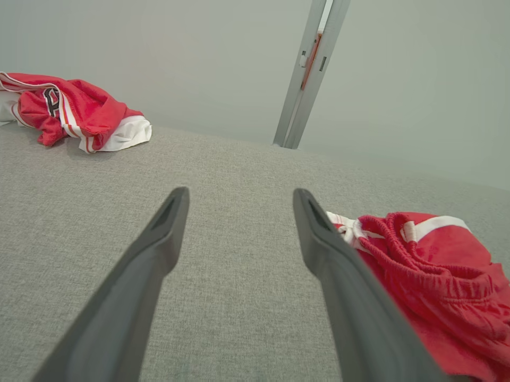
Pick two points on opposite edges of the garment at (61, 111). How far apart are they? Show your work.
Actual size ≈ 20.4 cm
Opposite edges: (3, 102), (150, 127)
Size in the image = sqrt((150 - 3)^2 + (127 - 102)^2) = 149 px
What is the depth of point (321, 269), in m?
0.079
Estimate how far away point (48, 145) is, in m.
0.328
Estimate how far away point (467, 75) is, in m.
0.654
